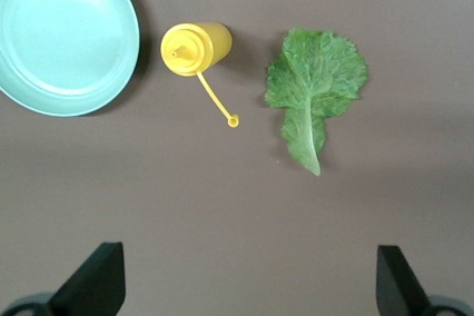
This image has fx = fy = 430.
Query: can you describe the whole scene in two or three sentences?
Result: a plain grey-brown surface is seen from above, with part of a turquoise plate in the top left corner. next to it are a yellow squeeze bottle with a cap on a strap and a green lettuce leaf. two black gripper fingers show at the bottom corners.
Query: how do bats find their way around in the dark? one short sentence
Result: most bats use echolocation, making calls and listening for the echoes.
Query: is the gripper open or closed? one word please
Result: open
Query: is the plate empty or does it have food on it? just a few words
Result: it's empty
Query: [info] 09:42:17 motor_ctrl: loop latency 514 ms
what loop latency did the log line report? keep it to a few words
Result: 514 ms
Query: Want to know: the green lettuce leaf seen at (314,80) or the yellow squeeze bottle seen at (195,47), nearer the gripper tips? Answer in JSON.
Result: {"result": "yellow squeeze bottle"}
